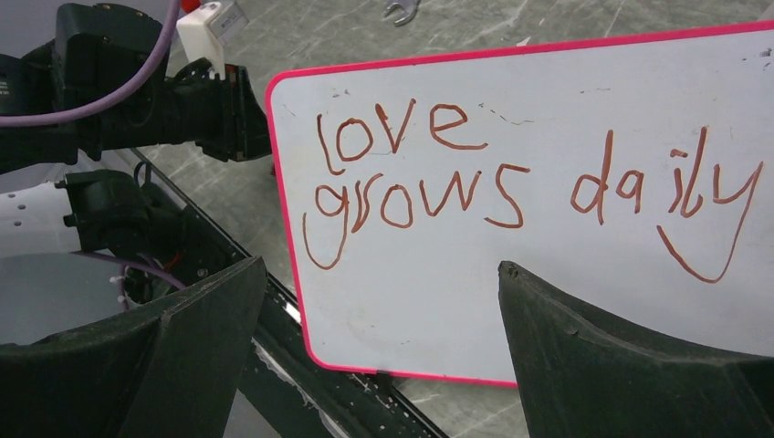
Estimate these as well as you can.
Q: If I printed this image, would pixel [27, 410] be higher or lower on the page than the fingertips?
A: Lower
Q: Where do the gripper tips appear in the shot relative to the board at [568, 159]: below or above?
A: Below
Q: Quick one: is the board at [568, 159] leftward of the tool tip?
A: No
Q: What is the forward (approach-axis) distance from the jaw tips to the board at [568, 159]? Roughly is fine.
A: 6 inches
